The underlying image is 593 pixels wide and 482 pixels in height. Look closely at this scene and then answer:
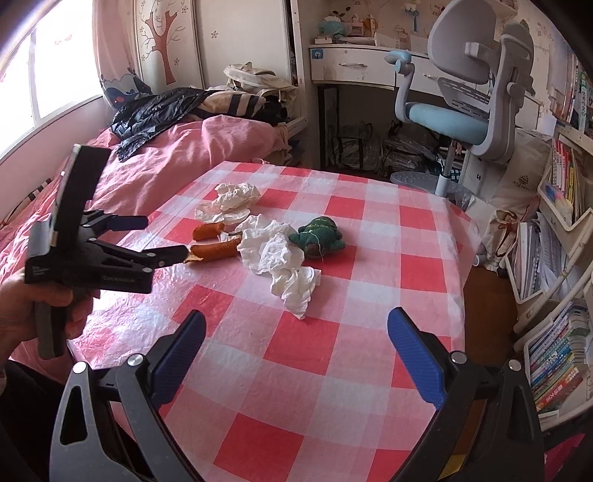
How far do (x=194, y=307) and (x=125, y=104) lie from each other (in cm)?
135.6

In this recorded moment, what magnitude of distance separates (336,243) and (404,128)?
136.1 cm

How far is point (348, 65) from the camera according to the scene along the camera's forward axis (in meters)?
0.774

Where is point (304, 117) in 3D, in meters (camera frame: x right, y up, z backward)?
(0.041, 0.630, -0.962)

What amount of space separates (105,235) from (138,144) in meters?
0.403

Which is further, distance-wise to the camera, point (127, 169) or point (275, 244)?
point (127, 169)

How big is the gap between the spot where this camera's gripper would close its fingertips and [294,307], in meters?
0.080

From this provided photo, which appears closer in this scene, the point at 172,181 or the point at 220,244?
the point at 220,244

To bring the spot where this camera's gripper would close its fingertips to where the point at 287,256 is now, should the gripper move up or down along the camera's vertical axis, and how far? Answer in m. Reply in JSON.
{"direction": "up", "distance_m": 0.029}

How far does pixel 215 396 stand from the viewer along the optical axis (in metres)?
0.154

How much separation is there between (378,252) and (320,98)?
111.6 centimetres

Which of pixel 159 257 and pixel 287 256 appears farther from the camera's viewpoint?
pixel 287 256

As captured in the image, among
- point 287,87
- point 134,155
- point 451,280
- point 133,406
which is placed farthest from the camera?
point 287,87

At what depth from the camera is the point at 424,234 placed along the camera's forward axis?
0.276m

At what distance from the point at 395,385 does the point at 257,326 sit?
0.445 feet

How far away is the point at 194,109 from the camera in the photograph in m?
0.617

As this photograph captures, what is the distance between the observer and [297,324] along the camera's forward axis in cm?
20.4

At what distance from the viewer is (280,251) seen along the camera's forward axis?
24.3 centimetres

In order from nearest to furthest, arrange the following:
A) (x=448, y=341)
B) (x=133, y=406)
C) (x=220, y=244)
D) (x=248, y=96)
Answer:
(x=133, y=406) → (x=448, y=341) → (x=220, y=244) → (x=248, y=96)

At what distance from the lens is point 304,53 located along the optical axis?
2.485 ft

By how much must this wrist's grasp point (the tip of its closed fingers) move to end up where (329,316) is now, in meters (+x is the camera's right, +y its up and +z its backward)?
(0.030, -0.027, -0.078)

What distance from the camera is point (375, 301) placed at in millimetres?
214

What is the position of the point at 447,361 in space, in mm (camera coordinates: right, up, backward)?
(56, -41, -63)

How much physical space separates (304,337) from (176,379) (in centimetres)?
13.7

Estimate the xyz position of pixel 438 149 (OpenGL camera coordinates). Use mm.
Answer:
(892, 626, -1127)

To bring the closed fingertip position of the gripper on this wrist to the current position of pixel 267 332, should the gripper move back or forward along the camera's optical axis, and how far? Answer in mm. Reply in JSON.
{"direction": "forward", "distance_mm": 71}

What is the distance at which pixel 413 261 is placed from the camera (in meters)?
0.246
